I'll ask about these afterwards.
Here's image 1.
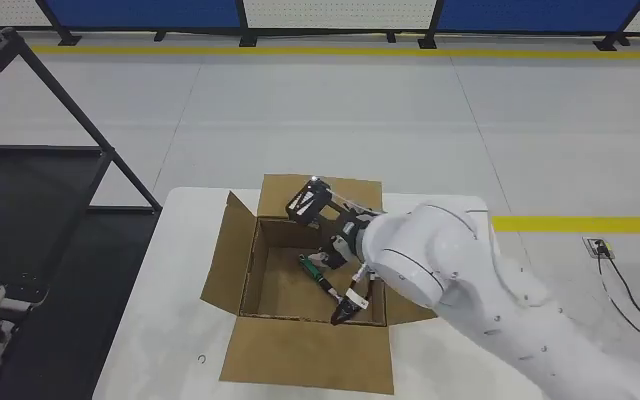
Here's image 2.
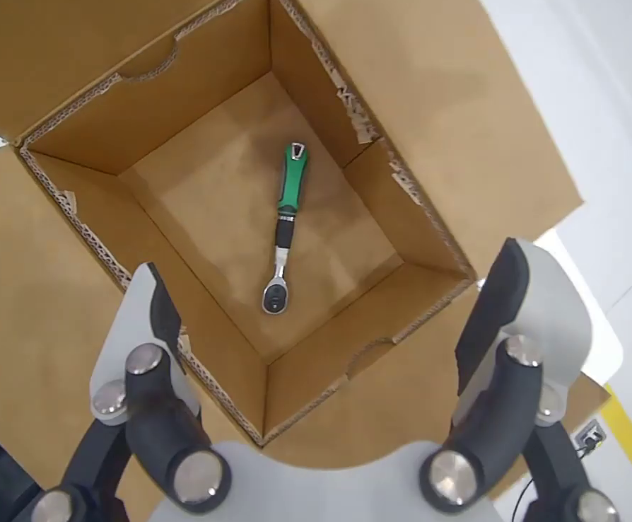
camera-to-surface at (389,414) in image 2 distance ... 26.2cm
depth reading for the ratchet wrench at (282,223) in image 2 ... 40.5cm
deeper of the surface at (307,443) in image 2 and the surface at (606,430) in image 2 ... the surface at (606,430) in image 2
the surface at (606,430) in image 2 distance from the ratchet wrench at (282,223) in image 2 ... 162.6cm
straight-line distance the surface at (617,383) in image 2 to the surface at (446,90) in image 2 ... 158.9cm
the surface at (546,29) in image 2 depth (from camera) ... 105.4cm
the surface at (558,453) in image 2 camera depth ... 7.5cm
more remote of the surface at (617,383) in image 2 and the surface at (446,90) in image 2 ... the surface at (617,383) in image 2
